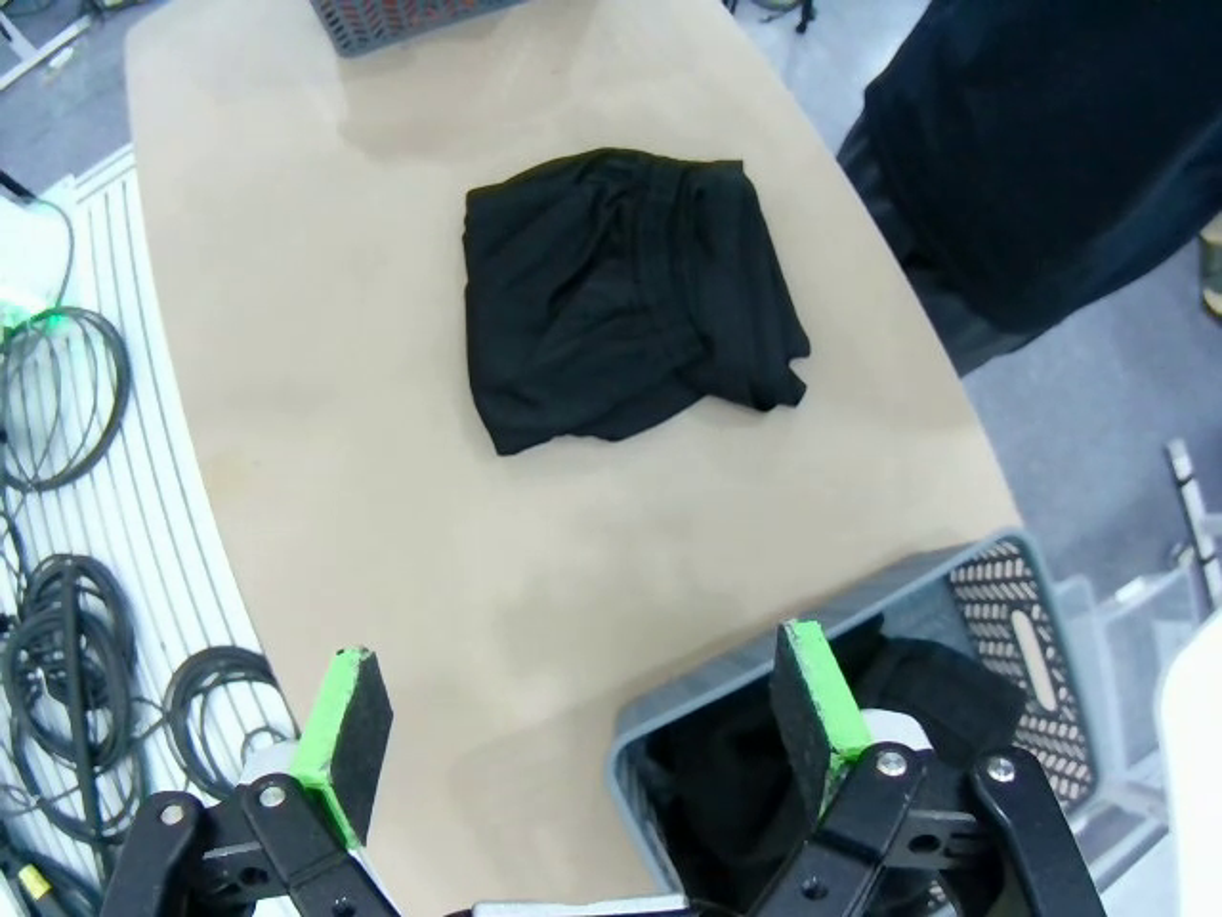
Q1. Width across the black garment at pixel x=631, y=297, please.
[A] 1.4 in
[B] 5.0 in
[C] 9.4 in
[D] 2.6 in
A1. [C] 9.4 in

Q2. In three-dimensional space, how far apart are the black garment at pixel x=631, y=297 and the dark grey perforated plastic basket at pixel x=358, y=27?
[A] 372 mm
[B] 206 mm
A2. [A] 372 mm

